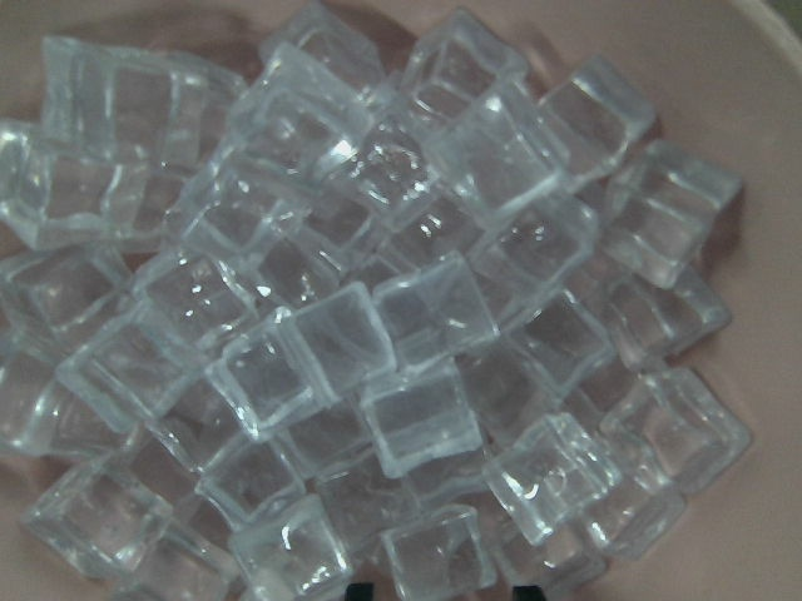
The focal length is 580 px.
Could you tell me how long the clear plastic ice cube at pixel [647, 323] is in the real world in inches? 1.0 inches
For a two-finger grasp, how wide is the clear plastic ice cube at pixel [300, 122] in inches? 1.0 inches
